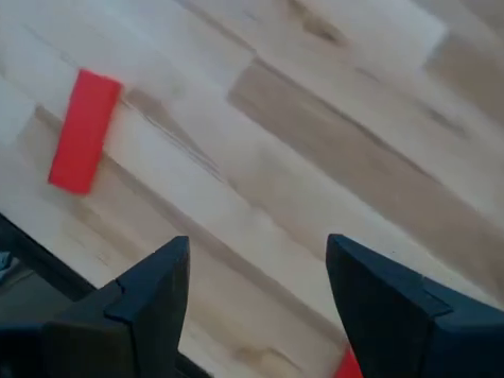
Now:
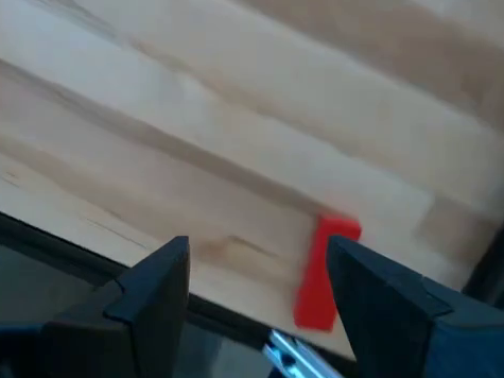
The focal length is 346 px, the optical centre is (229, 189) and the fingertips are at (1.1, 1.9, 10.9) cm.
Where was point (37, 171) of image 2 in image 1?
[127, 258]
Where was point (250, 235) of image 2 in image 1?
[285, 349]
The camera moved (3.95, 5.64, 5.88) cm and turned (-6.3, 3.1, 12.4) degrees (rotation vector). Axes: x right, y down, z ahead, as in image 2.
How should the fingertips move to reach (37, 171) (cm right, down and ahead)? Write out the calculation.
Match in image 1: (127, 258)
Lens distortion: small
Without the rotation = (127, 258) rotated by (6.3, -3.1, -12.4) degrees = (122, 242)
Shift in x = 122 - 37 = 85 px
Pixels from centre = 122 - 229 = -107 px
Depth = (focal length * move right - pixels from centre * move ahead) / shift = (346 * 3.95 - (-107) * 5.88) / 85 = (1366.7 - (-629.16)) / 85 = 1995.86 / 85 = 23.5 cm
Right of the camera ~ -13.2 cm
Down from the camera ~ -1.3 cm
From the fingertips = (right, down, depth) - fingertips = (-13.2, -1.3, 23.5) - (1.1, 1.9, 10.9) = (-14.3, -3.2, 12.6) cm
Between the fingers? no
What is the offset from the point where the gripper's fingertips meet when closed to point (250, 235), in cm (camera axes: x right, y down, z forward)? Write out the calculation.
Match in image 1: (285, 349)
Lens distortion: small
Without the rotation = (285, 349) rotated by (6.3, -3.1, -12.4) degrees = (292, 291)
Shift in y = 291 - 235 = 56 px
Pixels from centre = 291 - 189 = 102 px
Depth = (focal length * move down - pixels from centre * move ahead) / shift = (346 * 5.64 - 102 * 5.88) / 56 = (1951.44 - 599.76) / 56 = 1351.68 / 56 = 24.1 cm
Right of the camera = (x - centre x) * depth / focal length = (250 - 229) * 24.1 / 346 = 1.5 cm
Down from the camera = (y - centre y) * depth / focal length = (235 - 189) * 24.1 / 346 = 3.2 cm
From the fingertips = (right, down, depth) - fingertips = (1.5, 3.2, 24.1) - (1.1, 1.9, 10.9) = (0.4, 1.3, 13.2) cm
Between the fingers? no
